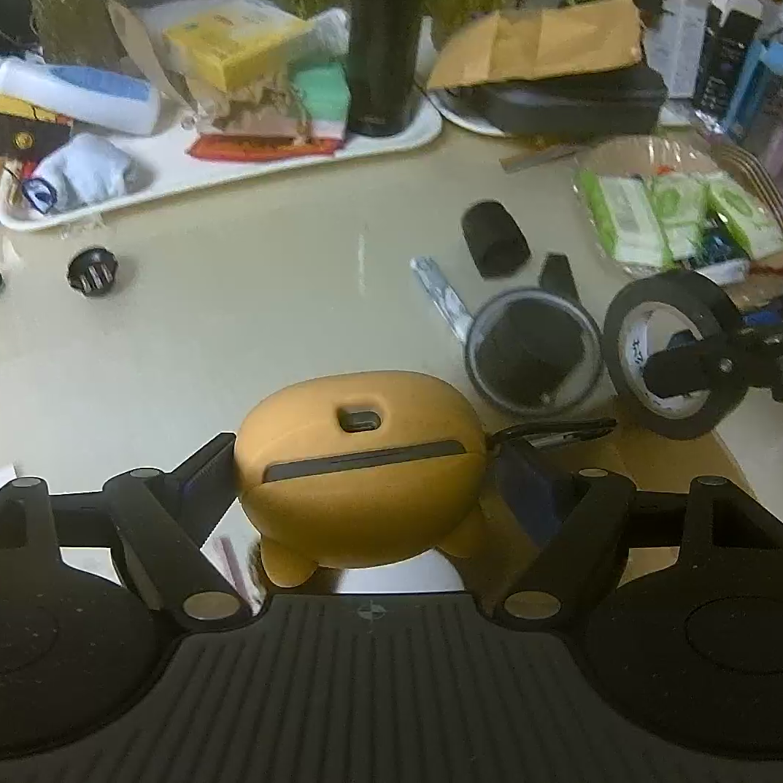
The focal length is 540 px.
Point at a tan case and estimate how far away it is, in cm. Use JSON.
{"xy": [360, 476], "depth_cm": 12.6}
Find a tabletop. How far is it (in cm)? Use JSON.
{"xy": [244, 302], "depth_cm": 37.7}
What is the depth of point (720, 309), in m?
0.177
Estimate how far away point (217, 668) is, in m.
0.049
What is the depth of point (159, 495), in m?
0.099
